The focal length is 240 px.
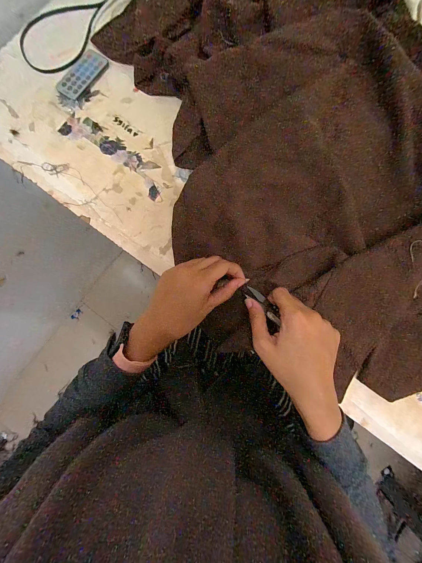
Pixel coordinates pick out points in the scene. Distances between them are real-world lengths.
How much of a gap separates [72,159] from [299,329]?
0.391 m

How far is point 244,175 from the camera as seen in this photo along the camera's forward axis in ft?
1.057

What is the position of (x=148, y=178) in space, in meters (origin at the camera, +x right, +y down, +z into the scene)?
(-0.091, -0.150, 0.344)

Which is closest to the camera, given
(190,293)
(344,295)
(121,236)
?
(190,293)

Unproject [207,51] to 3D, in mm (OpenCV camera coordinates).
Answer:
(-4, -292, 298)

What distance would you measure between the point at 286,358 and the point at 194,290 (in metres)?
0.125

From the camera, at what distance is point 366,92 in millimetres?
308

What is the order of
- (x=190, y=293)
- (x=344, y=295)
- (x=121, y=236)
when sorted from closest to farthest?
(x=190, y=293), (x=344, y=295), (x=121, y=236)

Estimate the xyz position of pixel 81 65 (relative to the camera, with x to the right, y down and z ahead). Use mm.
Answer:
(-197, -328, 357)

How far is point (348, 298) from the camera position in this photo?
0.303 meters

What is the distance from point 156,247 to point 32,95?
0.997 feet

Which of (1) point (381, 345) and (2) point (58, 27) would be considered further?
(2) point (58, 27)

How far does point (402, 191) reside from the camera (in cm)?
30.3

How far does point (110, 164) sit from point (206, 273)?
0.228 meters

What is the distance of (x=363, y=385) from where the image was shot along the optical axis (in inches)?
11.87

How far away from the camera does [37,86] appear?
355 mm

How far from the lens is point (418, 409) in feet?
0.977

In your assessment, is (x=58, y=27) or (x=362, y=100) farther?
(x=58, y=27)

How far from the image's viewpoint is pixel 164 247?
333mm

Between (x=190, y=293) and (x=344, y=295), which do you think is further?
(x=344, y=295)

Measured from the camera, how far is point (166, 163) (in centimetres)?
34.7

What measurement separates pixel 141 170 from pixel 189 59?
0.151 m

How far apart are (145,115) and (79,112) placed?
0.328 feet
